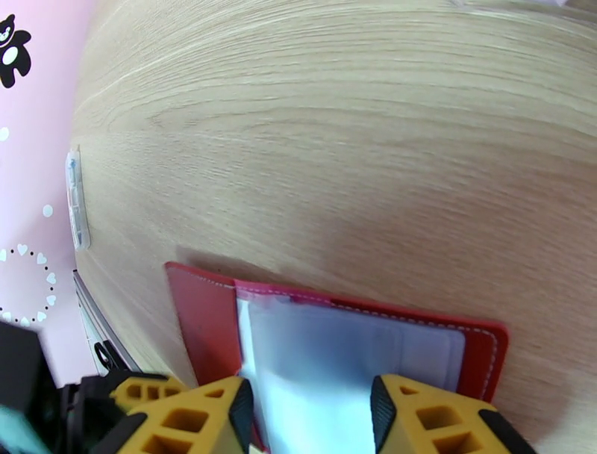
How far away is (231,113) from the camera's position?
118mm

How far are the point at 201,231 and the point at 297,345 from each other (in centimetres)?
7.1

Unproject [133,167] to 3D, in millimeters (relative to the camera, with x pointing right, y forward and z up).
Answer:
(-119, 185, 46)

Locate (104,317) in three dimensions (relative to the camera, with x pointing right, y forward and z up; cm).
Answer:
(-28.0, 34.8, -11.4)

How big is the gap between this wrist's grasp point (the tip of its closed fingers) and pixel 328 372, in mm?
14

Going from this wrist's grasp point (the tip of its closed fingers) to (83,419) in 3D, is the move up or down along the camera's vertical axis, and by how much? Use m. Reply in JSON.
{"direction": "down", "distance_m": 0.050}

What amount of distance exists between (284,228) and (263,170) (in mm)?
22

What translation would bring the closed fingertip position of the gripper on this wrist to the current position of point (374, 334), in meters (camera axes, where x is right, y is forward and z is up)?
(0.018, 0.002, 0.018)

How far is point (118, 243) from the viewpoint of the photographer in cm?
23.0

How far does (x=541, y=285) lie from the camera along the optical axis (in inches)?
2.45

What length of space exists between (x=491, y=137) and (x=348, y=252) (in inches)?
2.16

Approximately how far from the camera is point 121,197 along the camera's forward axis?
8.20 inches

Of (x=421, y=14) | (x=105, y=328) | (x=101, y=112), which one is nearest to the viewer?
(x=421, y=14)

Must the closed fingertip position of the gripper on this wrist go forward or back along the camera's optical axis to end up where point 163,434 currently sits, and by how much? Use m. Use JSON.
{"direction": "back", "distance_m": 0.035}

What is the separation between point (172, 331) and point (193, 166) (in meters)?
0.12

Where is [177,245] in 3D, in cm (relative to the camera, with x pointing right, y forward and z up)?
(-7.1, 16.0, -0.6)

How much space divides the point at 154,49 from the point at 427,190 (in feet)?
0.61

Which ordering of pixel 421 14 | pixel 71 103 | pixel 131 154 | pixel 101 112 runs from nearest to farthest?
pixel 421 14
pixel 131 154
pixel 101 112
pixel 71 103

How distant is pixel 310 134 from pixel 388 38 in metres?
0.04

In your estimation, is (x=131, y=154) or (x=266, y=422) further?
(x=131, y=154)

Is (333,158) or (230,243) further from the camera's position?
(230,243)

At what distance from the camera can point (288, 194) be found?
0.11 m

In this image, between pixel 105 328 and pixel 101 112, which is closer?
pixel 101 112

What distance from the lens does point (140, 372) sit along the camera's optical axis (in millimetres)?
157

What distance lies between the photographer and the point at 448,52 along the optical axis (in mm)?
66

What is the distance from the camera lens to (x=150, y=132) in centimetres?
16.4

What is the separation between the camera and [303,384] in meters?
0.11
